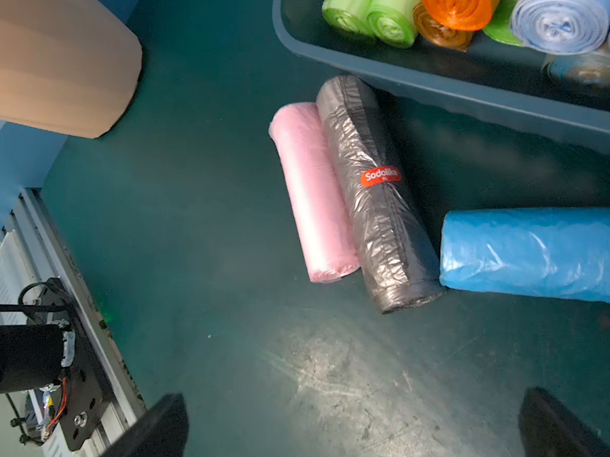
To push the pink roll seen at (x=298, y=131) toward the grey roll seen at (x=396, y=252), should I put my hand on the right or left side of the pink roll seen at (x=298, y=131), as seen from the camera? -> left
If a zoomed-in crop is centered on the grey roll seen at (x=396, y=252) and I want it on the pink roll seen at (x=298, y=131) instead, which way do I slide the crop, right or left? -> left
